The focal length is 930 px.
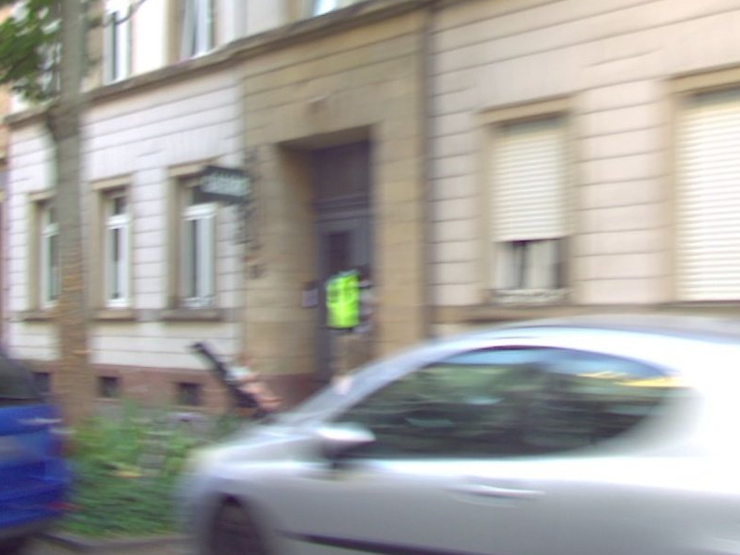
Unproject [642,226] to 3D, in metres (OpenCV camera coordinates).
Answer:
(2.45, -0.45, 8.31)

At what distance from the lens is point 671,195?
8122 mm

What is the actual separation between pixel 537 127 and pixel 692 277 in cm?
220

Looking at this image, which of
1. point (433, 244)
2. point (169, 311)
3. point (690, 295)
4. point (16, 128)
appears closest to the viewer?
point (690, 295)

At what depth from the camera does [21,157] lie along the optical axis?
16368mm

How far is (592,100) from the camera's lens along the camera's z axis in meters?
8.71

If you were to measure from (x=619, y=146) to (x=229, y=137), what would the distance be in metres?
5.72

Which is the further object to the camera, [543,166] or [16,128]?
[16,128]

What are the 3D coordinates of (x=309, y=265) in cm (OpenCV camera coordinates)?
(-76, -15, 1200)

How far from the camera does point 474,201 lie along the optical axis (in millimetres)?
9603

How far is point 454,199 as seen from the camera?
32.1 feet

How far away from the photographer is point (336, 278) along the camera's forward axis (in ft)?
39.6

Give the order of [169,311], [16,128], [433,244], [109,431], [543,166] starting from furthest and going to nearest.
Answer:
1. [16,128]
2. [169,311]
3. [433,244]
4. [543,166]
5. [109,431]

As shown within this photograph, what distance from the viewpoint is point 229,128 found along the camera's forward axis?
1242 cm

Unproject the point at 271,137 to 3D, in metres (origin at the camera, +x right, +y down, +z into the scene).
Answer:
(-1.20, -1.68, 11.61)

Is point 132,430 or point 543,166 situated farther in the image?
point 543,166

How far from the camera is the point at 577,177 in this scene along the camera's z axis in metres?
8.79

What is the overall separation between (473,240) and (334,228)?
2708 millimetres

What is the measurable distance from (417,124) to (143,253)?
528 centimetres

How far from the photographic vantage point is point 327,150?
11.8 m

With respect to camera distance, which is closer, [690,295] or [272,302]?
[690,295]

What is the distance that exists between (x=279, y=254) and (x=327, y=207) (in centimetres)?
83

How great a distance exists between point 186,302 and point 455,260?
5.01m
